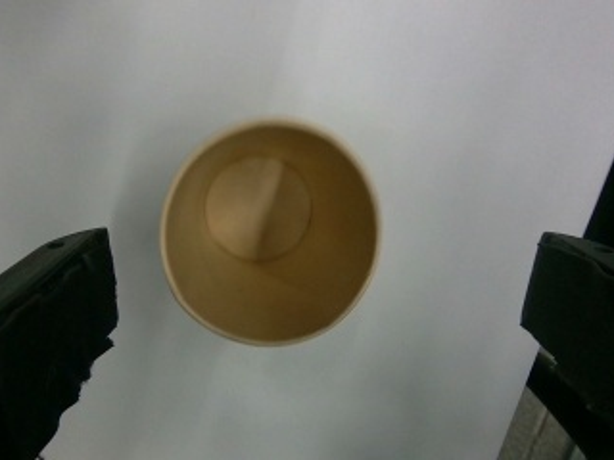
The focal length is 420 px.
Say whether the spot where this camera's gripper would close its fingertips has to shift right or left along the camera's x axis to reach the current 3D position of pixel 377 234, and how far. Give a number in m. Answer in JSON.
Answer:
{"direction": "right", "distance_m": 0.020}

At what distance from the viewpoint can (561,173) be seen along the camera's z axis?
0.786ft

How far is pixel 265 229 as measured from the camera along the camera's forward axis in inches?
8.29

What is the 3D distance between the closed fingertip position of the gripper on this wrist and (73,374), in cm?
6.4

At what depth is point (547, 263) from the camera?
0.235 feet

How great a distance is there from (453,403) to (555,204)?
0.130 meters

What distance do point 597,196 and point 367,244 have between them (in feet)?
0.585

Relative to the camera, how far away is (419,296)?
0.777 ft

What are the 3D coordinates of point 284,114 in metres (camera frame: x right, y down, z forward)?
(-0.011, -0.058, 0.206)

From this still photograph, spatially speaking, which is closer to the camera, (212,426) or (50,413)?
(50,413)

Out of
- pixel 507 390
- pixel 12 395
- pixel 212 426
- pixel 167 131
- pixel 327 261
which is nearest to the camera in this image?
pixel 12 395

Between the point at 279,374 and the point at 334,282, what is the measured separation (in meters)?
0.095

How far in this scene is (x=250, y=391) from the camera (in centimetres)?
22.7

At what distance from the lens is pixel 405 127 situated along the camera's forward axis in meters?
0.219

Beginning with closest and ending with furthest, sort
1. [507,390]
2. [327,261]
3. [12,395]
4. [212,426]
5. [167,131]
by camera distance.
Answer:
[12,395] → [327,261] → [167,131] → [212,426] → [507,390]

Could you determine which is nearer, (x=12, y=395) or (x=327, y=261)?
(x=12, y=395)

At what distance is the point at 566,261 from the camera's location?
0.222ft

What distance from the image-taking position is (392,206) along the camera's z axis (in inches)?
8.85

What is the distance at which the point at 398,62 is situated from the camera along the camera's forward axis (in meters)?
0.212

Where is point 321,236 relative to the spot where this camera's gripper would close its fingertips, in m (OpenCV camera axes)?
(0.004, -0.004, 0.080)

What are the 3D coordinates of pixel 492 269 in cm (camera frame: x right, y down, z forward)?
(10.4, 2.2, 24.2)

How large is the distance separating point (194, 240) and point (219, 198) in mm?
35

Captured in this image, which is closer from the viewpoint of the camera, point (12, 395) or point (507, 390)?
point (12, 395)

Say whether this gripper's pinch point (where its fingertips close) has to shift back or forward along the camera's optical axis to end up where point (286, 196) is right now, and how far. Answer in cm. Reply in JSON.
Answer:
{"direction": "forward", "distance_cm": 9.5}

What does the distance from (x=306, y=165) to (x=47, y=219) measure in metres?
0.127

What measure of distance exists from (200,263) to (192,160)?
0.059 metres

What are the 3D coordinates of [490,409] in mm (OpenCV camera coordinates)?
(111, 109, 259)
